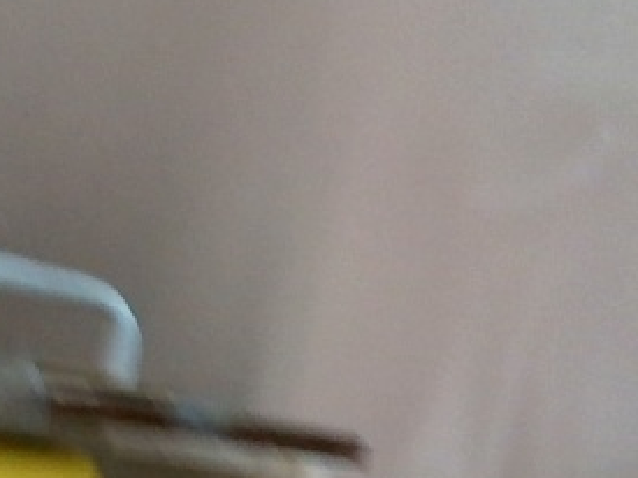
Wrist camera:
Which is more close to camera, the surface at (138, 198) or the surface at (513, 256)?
the surface at (138, 198)
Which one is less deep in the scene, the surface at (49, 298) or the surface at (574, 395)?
the surface at (49, 298)
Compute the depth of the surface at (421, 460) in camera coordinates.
roughly 57.3 centimetres
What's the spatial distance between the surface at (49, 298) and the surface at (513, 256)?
roughly 32.1 centimetres
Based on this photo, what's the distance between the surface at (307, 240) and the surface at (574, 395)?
roughly 24.9 centimetres
